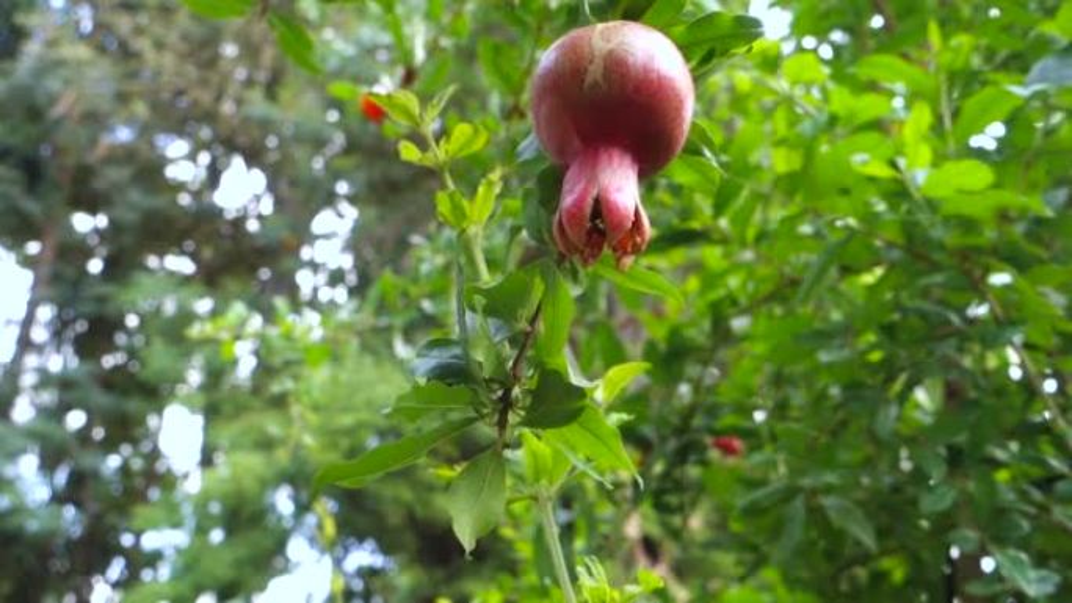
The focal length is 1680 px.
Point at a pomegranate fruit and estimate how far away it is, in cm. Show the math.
Pixel: (610, 130)
Edge pixels: (591, 262), (619, 21)
Size in the image = sqrt((619 - 591)^2 + (262 - 21)^2) = 243 px
True size ≈ 6.6 cm
Distance from the camera = focal length * true size / size in the image = 1680 * 6.6 / 243 = 45.6 cm
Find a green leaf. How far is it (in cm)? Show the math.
Pixel: (387, 456)
Edge pixels: (314, 486), (475, 420)
Size in the image = sqrt((475 - 314)^2 + (486 - 420)^2) = 174 px
True size ≈ 5.4 cm
Distance from the camera = focal length * true size / size in the image = 1680 * 5.4 / 174 = 52.1 cm
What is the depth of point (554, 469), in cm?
57.1
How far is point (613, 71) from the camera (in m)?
0.453
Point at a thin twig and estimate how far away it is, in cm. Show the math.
Pixel: (516, 376)
Edge pixels: (499, 447), (541, 299)
Size in the image = sqrt((541 - 499)^2 + (447 - 299)^2) = 154 px
True size ≈ 4.7 cm
Distance from the camera = focal length * true size / size in the image = 1680 * 4.7 / 154 = 51.3 cm
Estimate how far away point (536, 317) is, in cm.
50.7
